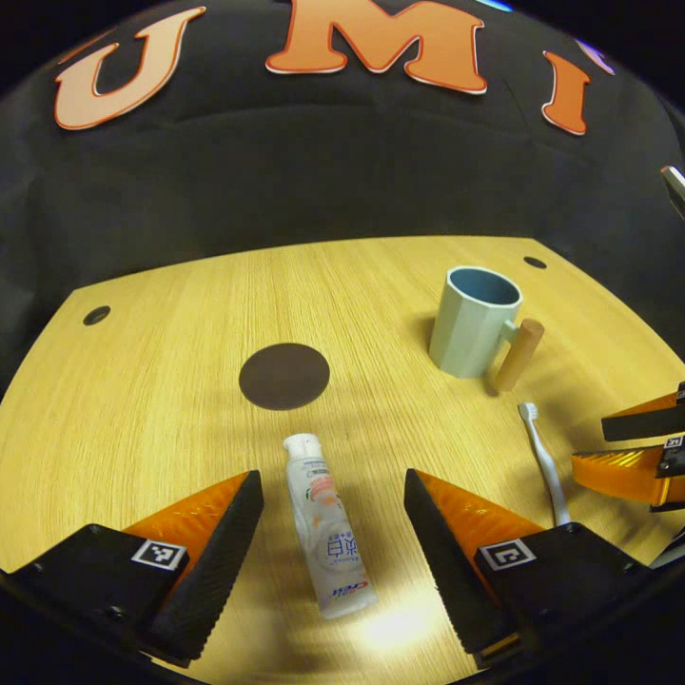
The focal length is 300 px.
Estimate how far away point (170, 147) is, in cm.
34.7
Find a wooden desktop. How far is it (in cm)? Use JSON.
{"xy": [164, 381], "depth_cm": 27.9}
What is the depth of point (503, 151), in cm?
44.2
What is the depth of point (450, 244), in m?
0.534
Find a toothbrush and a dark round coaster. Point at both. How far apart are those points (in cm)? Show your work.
Toothbrush: at (544, 457), depth ~ 19.8 cm
Dark round coaster: at (284, 376), depth ~ 28.4 cm
Difference across the image ~ 23.7 cm
Depth difference = 28.4 - 19.8 = 8.6 cm
Distance = sqrt(difference across the image**2 + depth difference**2) = sqrt(23.7**2 + 8.6**2) = 25.2 cm
